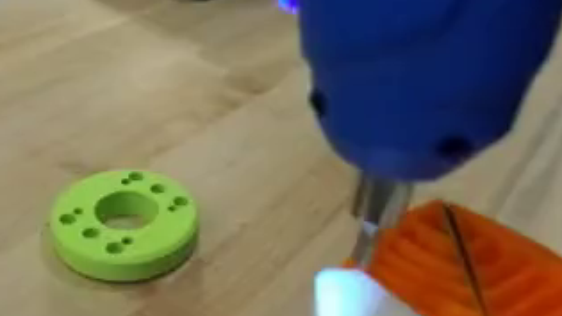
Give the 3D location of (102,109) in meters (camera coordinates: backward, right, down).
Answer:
(-0.529, -0.144, -0.038)

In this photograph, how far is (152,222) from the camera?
39.3 cm

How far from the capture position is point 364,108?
10.6 centimetres

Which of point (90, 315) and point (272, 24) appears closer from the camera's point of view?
point (90, 315)

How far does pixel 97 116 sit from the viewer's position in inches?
20.40

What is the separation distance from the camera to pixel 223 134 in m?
0.52

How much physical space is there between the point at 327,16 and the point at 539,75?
0.65 meters

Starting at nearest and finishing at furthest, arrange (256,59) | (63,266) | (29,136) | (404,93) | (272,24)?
1. (404,93)
2. (63,266)
3. (29,136)
4. (256,59)
5. (272,24)

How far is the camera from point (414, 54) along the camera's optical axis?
9.7cm

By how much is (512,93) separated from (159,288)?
307 millimetres

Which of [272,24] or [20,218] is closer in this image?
[20,218]

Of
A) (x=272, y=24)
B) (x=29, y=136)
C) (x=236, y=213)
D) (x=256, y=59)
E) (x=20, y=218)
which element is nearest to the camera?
(x=20, y=218)

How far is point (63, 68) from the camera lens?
0.58 metres

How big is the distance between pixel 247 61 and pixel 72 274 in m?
0.31

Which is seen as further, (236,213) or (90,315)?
(236,213)

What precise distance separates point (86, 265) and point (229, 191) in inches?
4.88

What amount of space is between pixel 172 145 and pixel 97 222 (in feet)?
0.41

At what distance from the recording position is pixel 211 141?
0.51 meters

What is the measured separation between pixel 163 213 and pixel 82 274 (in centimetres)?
6.0

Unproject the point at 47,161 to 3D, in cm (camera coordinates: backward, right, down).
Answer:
(-46.4, -16.6, 0.3)

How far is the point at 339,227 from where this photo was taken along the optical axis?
1.456 feet

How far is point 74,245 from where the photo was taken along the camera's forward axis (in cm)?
36.9

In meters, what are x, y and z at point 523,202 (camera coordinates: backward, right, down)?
(-0.495, 0.186, 0.034)
